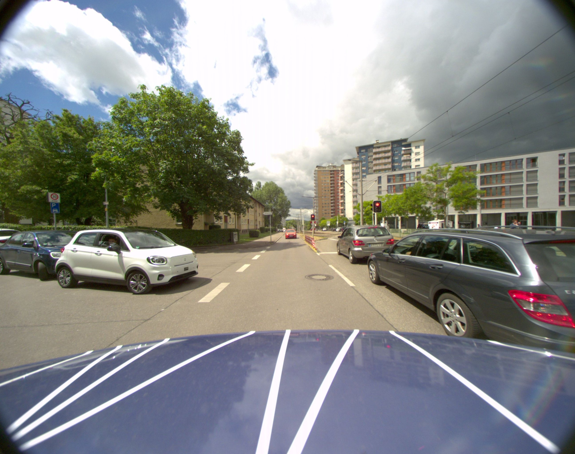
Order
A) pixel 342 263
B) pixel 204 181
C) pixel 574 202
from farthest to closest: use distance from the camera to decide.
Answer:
pixel 574 202
pixel 204 181
pixel 342 263

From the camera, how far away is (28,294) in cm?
533

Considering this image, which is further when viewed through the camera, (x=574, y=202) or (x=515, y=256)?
(x=574, y=202)

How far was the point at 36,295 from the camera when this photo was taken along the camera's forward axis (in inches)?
207

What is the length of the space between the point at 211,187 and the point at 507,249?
52.6 feet

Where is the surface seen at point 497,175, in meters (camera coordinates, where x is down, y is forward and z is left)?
(-12.02, 45.52, -47.20)

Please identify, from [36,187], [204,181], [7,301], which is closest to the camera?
[7,301]

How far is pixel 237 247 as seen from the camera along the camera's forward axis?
1708 centimetres

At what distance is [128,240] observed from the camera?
19.5ft

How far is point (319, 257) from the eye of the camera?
10.8m

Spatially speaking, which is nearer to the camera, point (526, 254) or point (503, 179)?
point (526, 254)

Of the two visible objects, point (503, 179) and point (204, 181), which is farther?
point (503, 179)

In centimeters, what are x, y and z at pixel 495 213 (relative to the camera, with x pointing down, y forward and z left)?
(-371, 4761, -4865)

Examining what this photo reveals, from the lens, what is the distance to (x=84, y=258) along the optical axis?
5.04 metres

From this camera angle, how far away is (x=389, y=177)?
183 ft

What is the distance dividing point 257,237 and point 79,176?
20032mm

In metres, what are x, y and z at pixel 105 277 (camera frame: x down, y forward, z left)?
(1.16, 4.85, 4.39)

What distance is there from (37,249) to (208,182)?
8.49 m

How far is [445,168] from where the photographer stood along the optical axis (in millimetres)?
23952

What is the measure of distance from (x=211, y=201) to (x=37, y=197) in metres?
11.6

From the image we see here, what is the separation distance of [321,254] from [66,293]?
410 inches

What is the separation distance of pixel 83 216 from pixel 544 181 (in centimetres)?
7483

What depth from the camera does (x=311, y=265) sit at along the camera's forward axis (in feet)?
28.5
